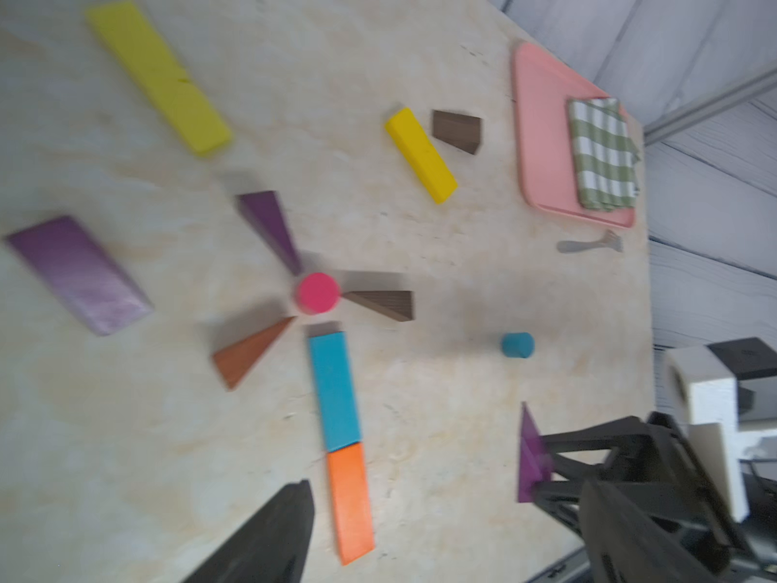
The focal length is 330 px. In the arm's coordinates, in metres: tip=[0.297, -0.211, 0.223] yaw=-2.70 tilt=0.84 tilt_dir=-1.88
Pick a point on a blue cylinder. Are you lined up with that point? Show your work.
Blue cylinder: pixel (517, 345)
Spot straight below the gripper: (281, 401)
Error right in the image ≈ 0.242 m
Error up in the image ≈ 0.040 m
Image right, in the arm's axes = (cos(yaw), sin(yaw)) = (cos(-2.70), sin(-2.70)) = (-0.904, -0.427)
Image up, in the arm's axes = (-sin(yaw), cos(yaw)) = (0.427, -0.904)
Move = error right × image right + error up × image up = 0.242 × (-0.904, -0.427) + 0.040 × (0.427, -0.904) = (-0.202, -0.139) m
Goal = tip + move = (0.297, -0.211) + (-0.202, -0.139) = (0.095, -0.350) m
Distance to move = √((-0.202)² + (-0.139)²) = 0.245 m
Lined up (within 0.02 m)? 0.245 ≥ 0.02, so no
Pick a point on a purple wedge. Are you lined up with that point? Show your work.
Purple wedge: pixel (270, 230)
Spot straight below the gripper: (281, 401)
Error right in the image ≈ -0.018 m
Error up in the image ≈ 0.120 m
Image right, in the arm's axes = (cos(yaw), sin(yaw)) = (cos(-2.70), sin(-2.70)) = (-0.904, -0.427)
Image up, in the arm's axes = (-sin(yaw), cos(yaw)) = (0.427, -0.904)
Move = error right × image right + error up × image up = -0.018 × (-0.904, -0.427) + 0.120 × (0.427, -0.904) = (0.068, -0.101) m
Goal = tip + move = (0.297, -0.211) + (0.068, -0.101) = (0.365, -0.312) m
Distance to move = √(0.068² + (-0.101)²) = 0.122 m
Lined up (within 0.02 m)? 0.122 ≥ 0.02, so no
